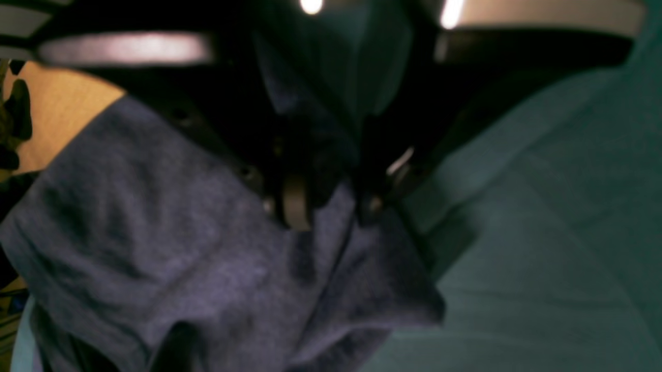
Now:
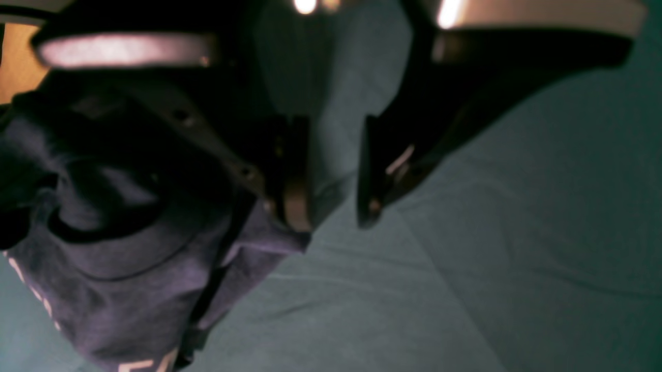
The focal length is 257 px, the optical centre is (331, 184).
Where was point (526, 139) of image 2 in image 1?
out of view
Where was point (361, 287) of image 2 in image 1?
[523, 352]
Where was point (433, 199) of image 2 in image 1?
[625, 204]
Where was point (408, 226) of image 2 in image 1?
[593, 250]
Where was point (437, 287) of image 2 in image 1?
[633, 330]
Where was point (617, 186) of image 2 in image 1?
out of view
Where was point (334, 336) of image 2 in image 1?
out of view
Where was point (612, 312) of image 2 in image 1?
out of view
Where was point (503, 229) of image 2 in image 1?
out of view
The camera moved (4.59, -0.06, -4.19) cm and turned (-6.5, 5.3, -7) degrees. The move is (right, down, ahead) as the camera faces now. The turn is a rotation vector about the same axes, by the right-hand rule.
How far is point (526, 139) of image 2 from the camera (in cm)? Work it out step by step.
In image 1: out of view, so can't triangulate
Depth: about 15.0 cm
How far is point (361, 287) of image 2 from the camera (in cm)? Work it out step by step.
In image 1: (523, 352)
Lens distortion: too large to triangulate
Depth: about 18.6 cm
